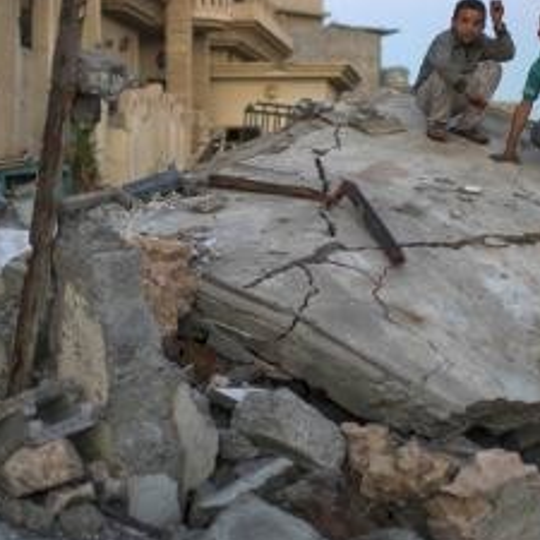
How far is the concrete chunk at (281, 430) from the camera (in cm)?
317.2
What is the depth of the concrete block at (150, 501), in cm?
278.3
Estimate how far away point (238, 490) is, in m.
2.936
